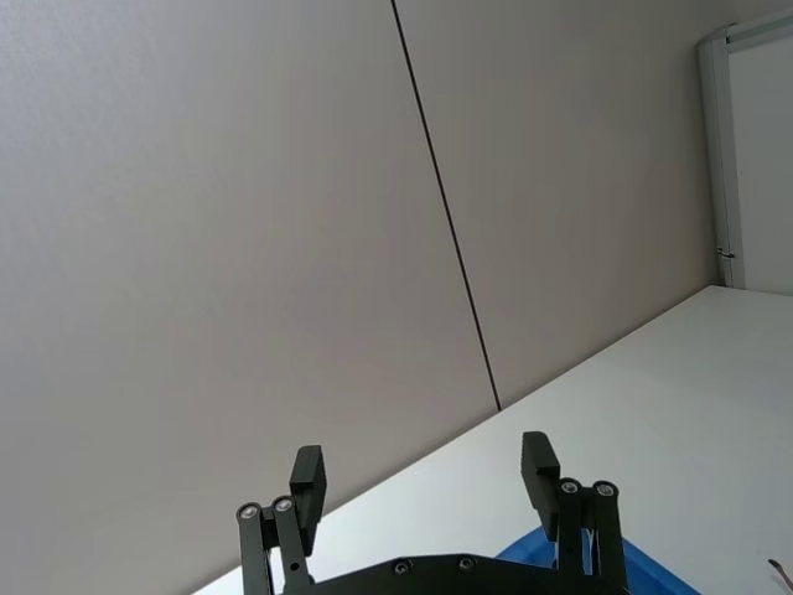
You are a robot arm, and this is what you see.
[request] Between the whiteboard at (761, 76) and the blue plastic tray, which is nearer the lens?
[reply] the blue plastic tray
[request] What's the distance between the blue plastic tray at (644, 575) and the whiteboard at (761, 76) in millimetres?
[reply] 634 millimetres
